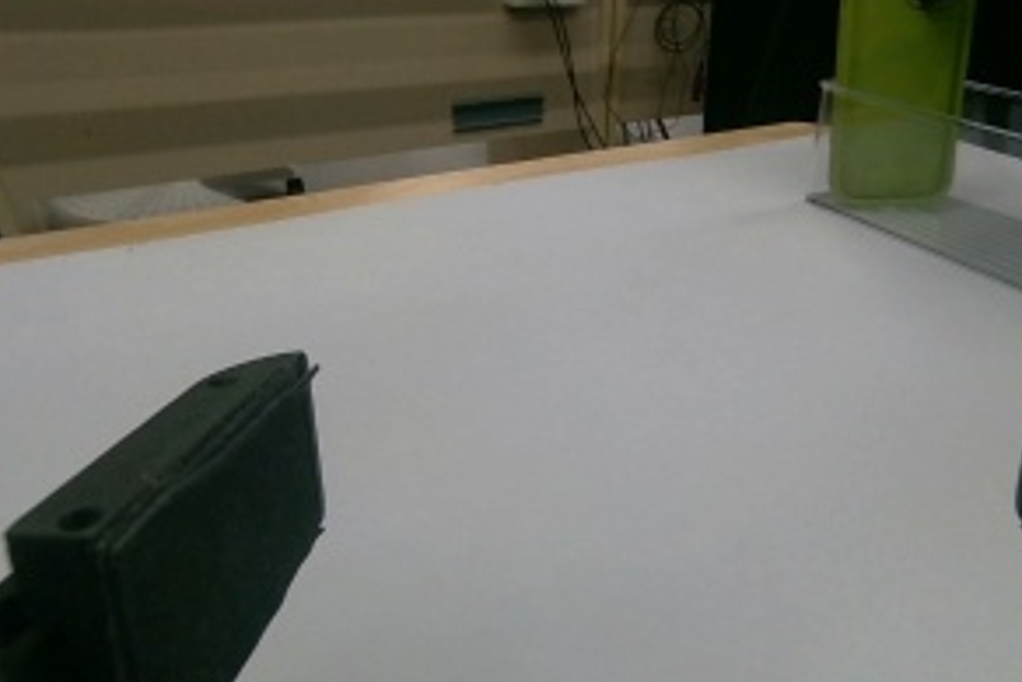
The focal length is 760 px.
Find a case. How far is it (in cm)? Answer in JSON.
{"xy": [897, 75], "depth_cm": 46.2}
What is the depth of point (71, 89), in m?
1.186
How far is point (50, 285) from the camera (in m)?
0.344
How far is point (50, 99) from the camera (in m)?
1.177
